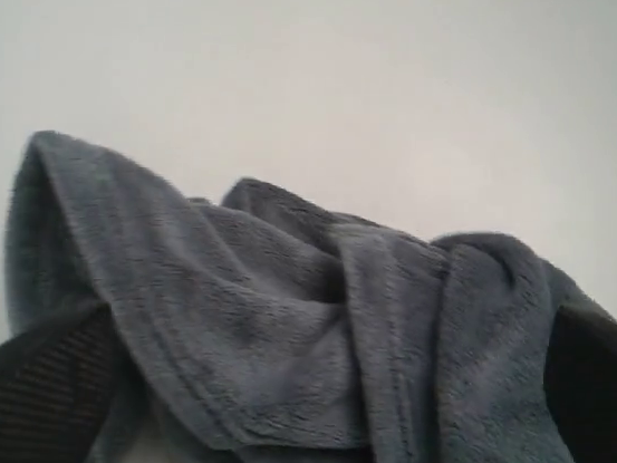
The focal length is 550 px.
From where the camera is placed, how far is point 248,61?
0.383 metres

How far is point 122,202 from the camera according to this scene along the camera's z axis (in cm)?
24.5

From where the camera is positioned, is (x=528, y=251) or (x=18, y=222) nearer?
(x=528, y=251)

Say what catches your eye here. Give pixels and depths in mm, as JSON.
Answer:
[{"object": "crumpled towel", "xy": [305, 340], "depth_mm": 240}]

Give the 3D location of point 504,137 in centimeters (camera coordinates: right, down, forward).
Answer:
(12.5, -6.0, 34.6)

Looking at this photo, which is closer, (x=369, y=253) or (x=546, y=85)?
(x=369, y=253)

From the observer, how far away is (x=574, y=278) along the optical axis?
31.4 centimetres

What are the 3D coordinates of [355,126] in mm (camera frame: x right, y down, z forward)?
(31, -69, 359)

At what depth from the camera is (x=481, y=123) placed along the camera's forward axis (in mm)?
351

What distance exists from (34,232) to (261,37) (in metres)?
0.202

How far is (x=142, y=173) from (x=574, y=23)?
303 mm

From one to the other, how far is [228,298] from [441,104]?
0.686 feet

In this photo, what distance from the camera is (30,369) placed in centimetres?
9.4

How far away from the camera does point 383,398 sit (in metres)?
0.224

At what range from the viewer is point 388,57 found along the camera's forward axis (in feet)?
1.227

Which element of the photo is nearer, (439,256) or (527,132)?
(439,256)

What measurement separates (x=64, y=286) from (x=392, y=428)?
0.614 feet

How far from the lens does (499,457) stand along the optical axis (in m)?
0.197
